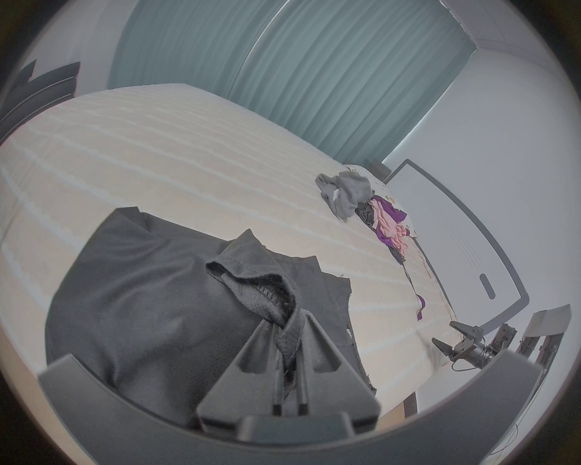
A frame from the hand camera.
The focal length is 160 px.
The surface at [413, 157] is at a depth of 1159 mm.
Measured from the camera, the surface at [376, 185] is 973 mm away.
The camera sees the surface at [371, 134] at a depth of 1352 mm.
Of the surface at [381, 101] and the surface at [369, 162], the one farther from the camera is the surface at [369, 162].
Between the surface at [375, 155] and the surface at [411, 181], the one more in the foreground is the surface at [411, 181].
